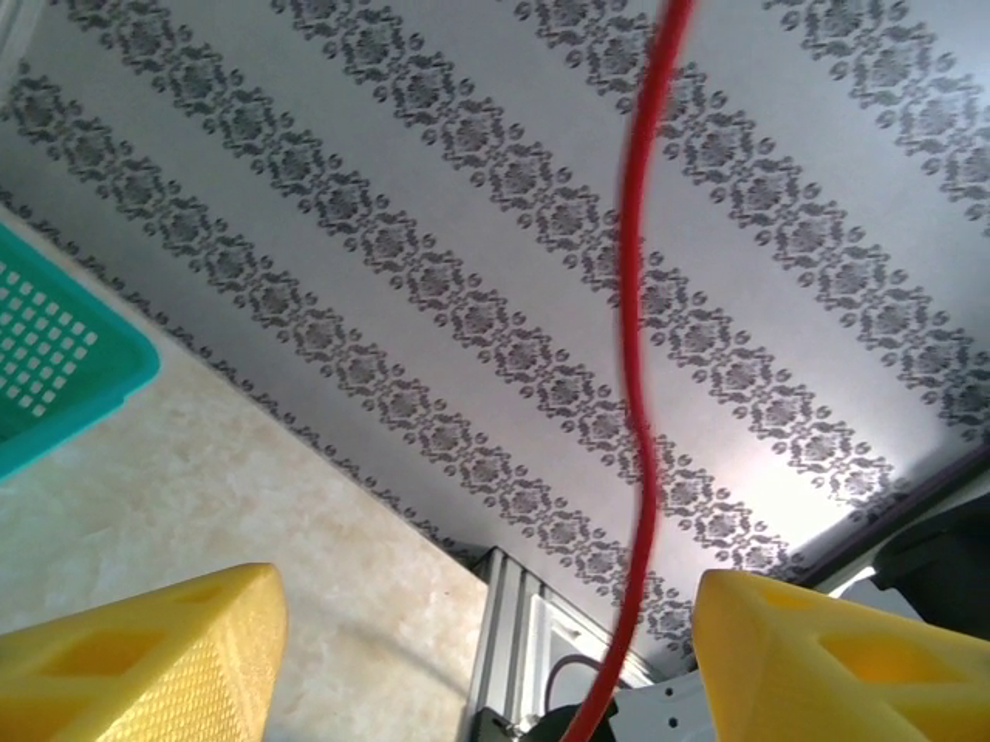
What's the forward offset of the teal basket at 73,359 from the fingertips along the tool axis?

312 mm.

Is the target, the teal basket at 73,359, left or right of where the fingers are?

Left.

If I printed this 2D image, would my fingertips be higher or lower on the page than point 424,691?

Higher.

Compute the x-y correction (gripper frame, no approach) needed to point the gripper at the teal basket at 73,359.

290 mm left, 102 mm down.

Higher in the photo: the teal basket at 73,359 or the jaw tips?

The teal basket at 73,359.

